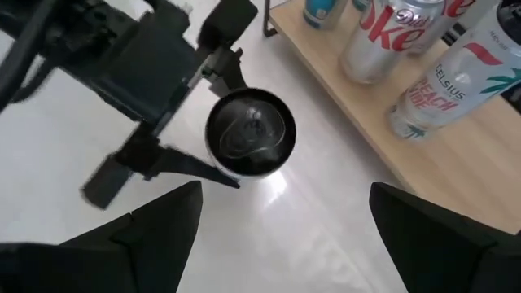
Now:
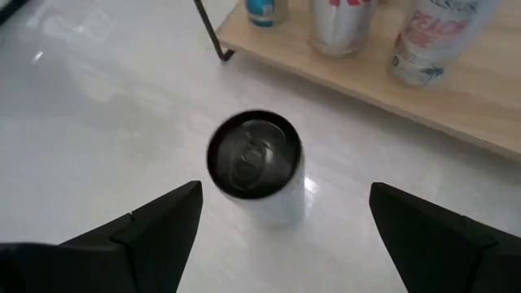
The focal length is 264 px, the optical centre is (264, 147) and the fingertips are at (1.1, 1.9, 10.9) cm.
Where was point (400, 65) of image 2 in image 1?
[396, 113]
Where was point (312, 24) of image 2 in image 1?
[348, 45]
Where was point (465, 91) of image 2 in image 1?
[435, 161]
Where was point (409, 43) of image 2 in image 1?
[409, 100]
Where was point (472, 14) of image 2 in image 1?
[458, 101]
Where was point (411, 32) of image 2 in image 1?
[414, 91]
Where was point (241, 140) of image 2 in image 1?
[248, 113]
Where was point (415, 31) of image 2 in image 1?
[417, 92]
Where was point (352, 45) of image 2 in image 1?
[370, 79]
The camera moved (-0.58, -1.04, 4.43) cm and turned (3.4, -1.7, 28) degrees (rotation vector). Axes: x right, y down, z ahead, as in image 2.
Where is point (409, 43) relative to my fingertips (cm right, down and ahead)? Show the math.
Match in image 1: (409, 100)
Lens distortion: small
Without the rotation = (409, 100) rotated by (-3.4, 1.7, -28) degrees = (381, 51)
Disparity in x = 381 − 409 = -28 px
Pixels from centre = 381 − 264 = 117 px
Depth = (focal length × move right − pixels from centre × move ahead) / disparity = (264 × (-0.58) − 117 × 4.43) / (-28) = (-153.12 − 518.31) / (-28) = -671.43 / (-28) = 24.0 cm
Right of the camera ≈ 13.4 cm
Down from the camera ≈ -9.6 cm
From the fingertips = (right, down, depth) − fingertips = (13.4, -9.6, 24.0) − (1.1, 1.9, 10.9) = (12.3, -11.5, 13.1) cm
If I closed now, would that point be between the fingertips? no
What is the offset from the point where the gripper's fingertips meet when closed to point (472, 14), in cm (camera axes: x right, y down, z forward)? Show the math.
Match in image 1: (458, 101)
Lens distortion: small
Without the rotation = (458, 101) rotated by (-3.4, 1.7, -28) degrees = (425, 28)
Disparity in x = 425 − 472 = -47 px
Pixels from centre = 425 − 264 = 161 px
Depth = (focal length × move right − pixels from centre × move ahead) / disparity = (264 × (-0.58) − 161 × 4.43) / (-47) = (-153.12 − 713.23) / (-47) = -866.35 / (-47) = 18.4 cm
Right of the camera ≈ 14.7 cm
Down from the camera ≈ -9.4 cm
From the fingertips = (right, down, depth) − fingertips = (14.7, -9.4, 18.4) − (1.1, 1.9, 10.9) = (13.6, -11.3, 7.5) cm
If I closed now, would that point be between the fingertips? no
